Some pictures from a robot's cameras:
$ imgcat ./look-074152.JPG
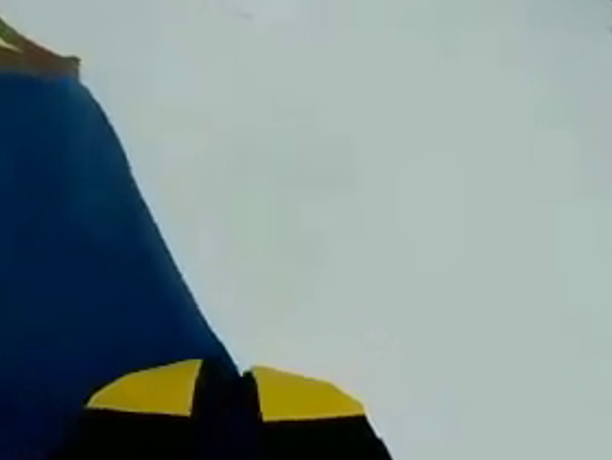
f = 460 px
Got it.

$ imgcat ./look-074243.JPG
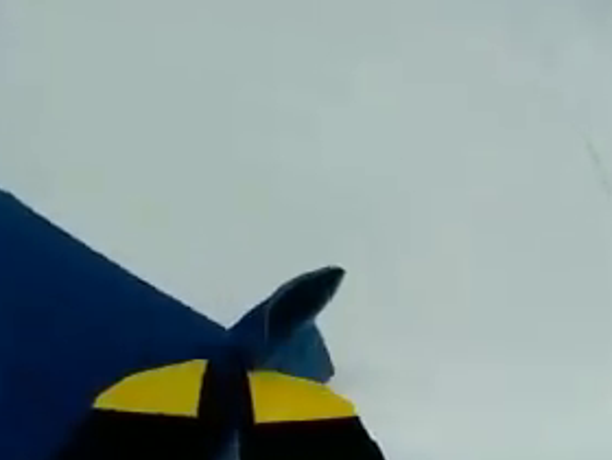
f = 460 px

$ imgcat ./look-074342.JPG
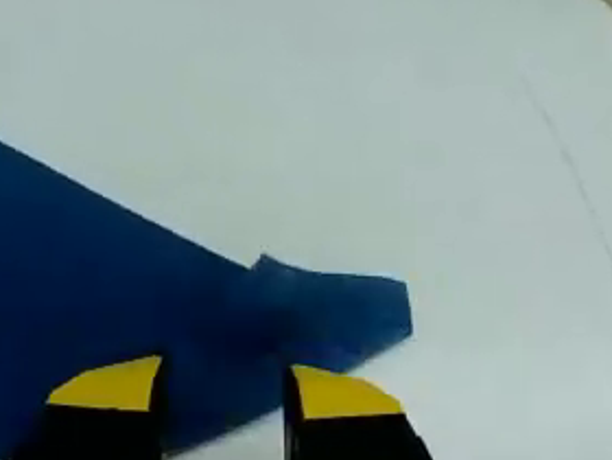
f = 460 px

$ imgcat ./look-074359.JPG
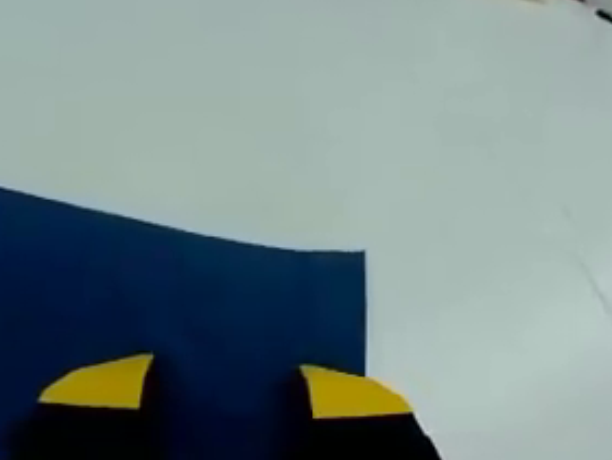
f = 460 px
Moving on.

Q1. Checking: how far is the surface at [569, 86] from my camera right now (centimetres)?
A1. 35.6 cm.

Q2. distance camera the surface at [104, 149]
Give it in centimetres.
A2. 18.3 cm.

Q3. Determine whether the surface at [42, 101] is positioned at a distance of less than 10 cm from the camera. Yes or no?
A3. No.

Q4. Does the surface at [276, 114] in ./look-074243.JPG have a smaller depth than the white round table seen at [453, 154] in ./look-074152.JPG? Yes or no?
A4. No.

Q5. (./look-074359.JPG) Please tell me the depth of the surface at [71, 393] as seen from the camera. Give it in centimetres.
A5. 8.6 cm.

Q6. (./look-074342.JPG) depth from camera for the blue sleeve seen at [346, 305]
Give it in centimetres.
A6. 17.2 cm.

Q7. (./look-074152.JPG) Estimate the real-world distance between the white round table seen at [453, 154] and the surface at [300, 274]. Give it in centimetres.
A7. 10.4 cm.

